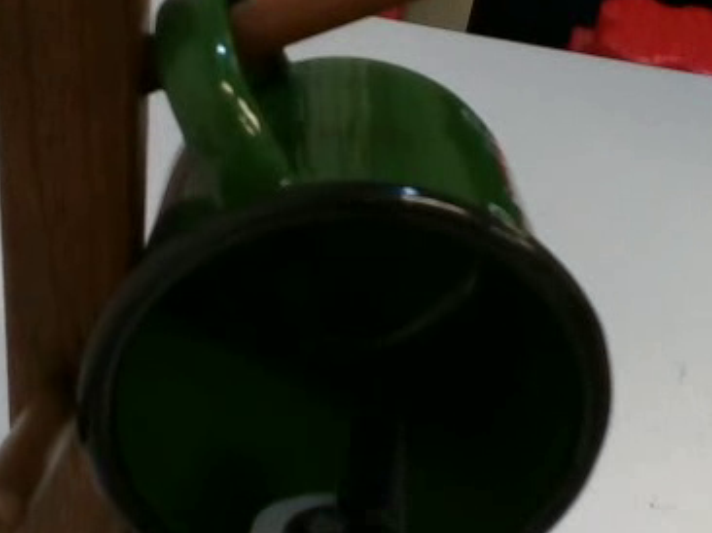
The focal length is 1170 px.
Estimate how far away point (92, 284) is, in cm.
21.6
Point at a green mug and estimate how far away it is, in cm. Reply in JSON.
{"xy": [341, 306], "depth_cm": 27.4}
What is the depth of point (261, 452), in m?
0.24
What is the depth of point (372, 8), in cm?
18.9
